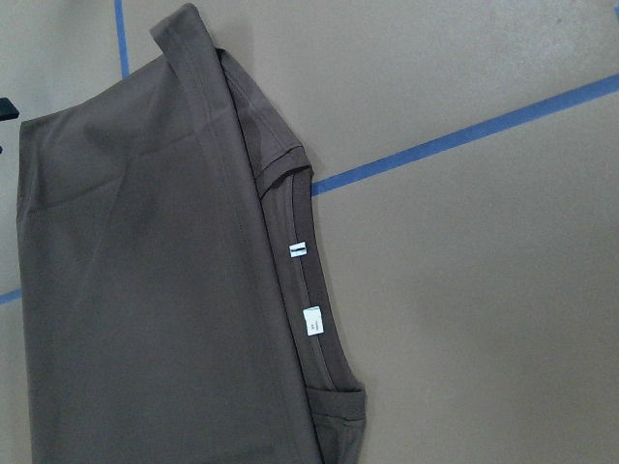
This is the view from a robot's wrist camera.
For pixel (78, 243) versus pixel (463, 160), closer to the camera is pixel (463, 160).
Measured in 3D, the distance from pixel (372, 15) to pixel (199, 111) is 0.17 m.
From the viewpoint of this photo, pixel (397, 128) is 0.32 m away.
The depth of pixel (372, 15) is 0.34 m.
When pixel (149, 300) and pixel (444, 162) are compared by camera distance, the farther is pixel (149, 300).
